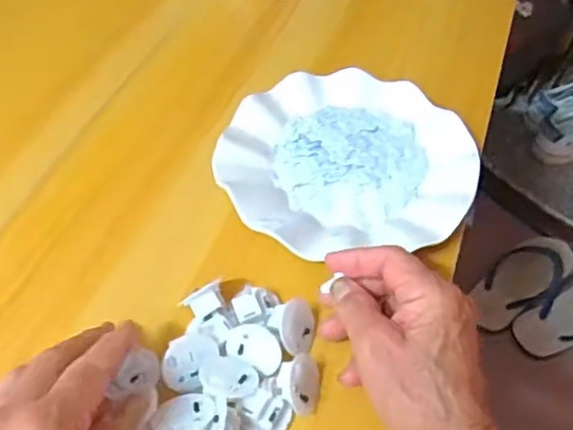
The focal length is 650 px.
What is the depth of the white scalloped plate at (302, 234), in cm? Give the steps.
Edge pixels: (210, 163), (480, 163)
Physical span ≈ 20.3 cm
Span in pixels = 480 - 210 = 270 px
Distance from the camera = focal length * physical span / span in pixels = 650 * 20.3 / 270 = 48.9 cm
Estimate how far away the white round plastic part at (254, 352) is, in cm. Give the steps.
Edge pixels: (226, 333), (280, 366)
Physical span ≈ 3.6 cm
Span in pixels = sqrt((280 - 226)^2 + (366 - 333)^2) = 63 px
Distance from the camera = focal length * physical span / span in pixels = 650 * 3.6 / 63 = 37.1 cm
